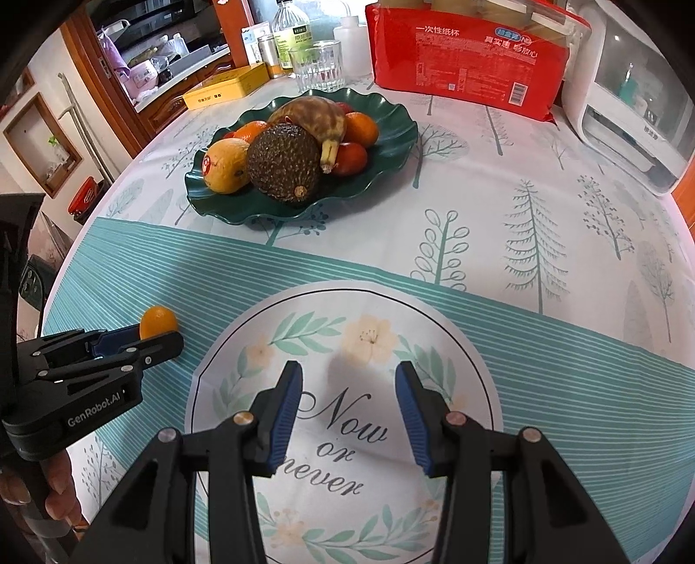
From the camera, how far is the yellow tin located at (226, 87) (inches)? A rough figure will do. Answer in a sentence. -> I'd estimate 14 in.
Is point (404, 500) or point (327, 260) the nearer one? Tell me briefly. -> Looks like point (404, 500).
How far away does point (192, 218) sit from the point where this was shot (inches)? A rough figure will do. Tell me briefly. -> 9 in.
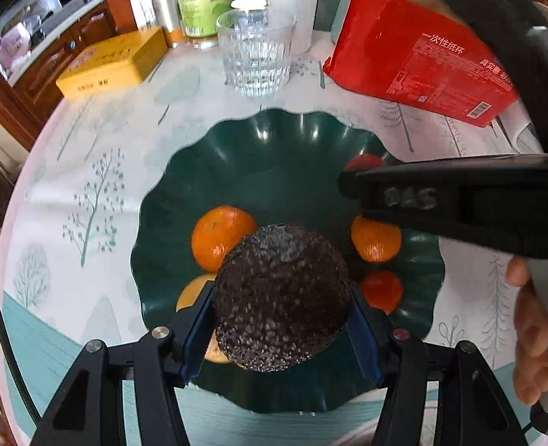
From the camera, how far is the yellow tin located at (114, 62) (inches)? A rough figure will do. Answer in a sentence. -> I'd estimate 9 in.
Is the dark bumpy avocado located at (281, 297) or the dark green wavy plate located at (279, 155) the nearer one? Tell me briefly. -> Looks like the dark bumpy avocado.
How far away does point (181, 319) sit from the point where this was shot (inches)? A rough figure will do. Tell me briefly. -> 3 in.
